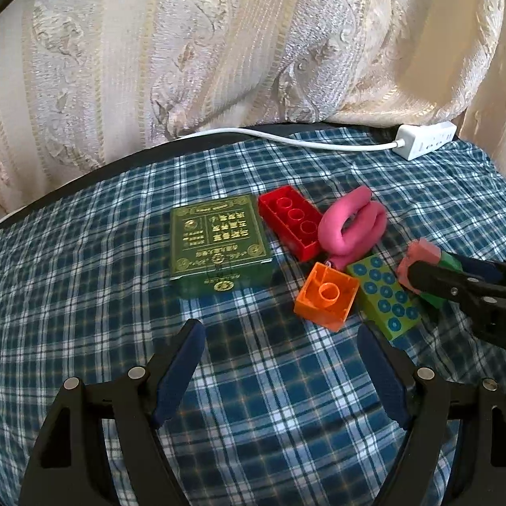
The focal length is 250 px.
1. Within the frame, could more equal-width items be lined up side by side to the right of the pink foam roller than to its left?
no
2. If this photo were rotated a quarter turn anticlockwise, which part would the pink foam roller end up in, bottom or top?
top
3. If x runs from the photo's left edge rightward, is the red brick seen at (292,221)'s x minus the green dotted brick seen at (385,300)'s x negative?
yes
